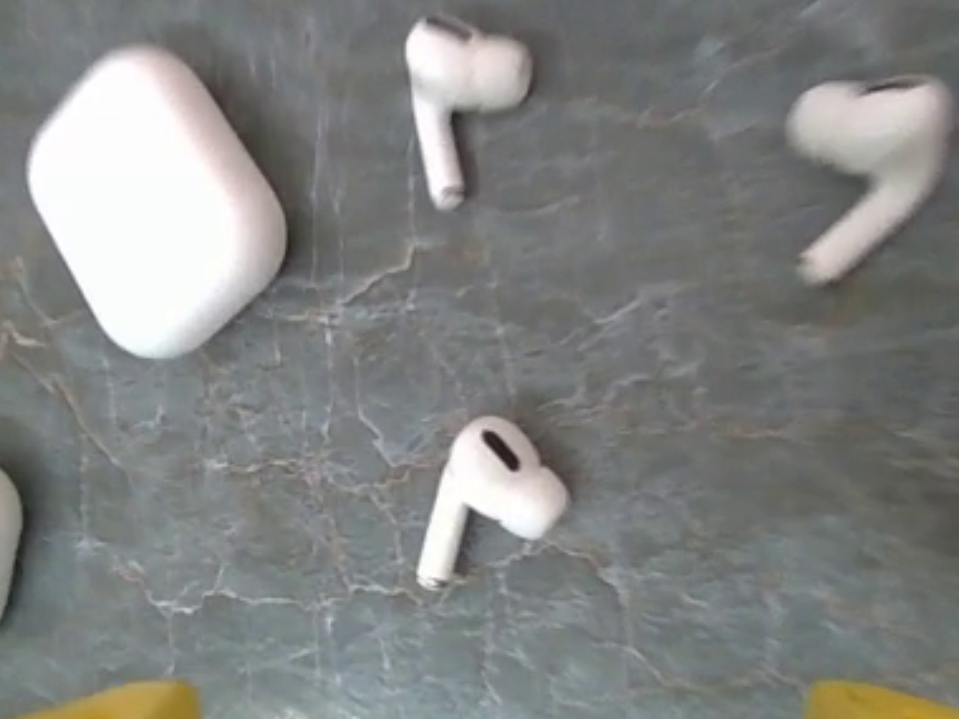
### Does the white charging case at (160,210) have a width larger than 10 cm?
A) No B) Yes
A

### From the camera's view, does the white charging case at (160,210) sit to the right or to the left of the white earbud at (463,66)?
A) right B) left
B

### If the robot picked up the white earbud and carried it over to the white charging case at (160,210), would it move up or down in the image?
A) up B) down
B

